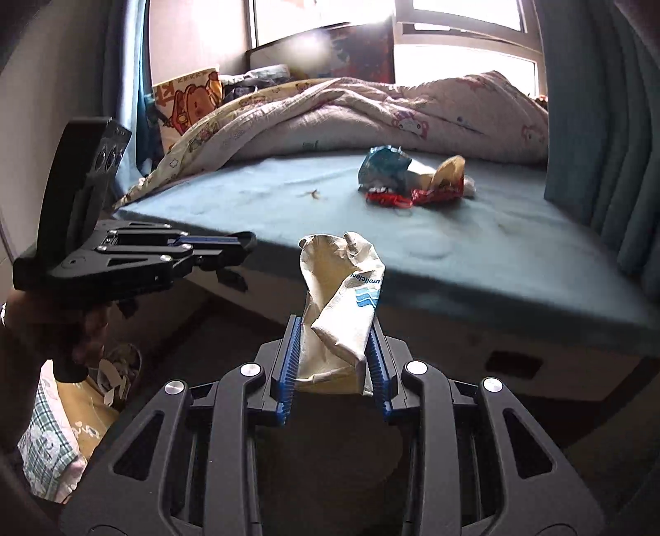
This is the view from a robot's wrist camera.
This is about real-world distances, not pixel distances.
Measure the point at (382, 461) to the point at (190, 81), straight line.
1442 mm

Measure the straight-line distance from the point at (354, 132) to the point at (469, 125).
313 mm

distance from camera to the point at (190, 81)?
637 mm

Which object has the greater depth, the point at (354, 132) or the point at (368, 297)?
the point at (354, 132)

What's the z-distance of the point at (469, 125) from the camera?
504 mm

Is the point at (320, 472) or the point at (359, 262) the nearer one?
the point at (359, 262)

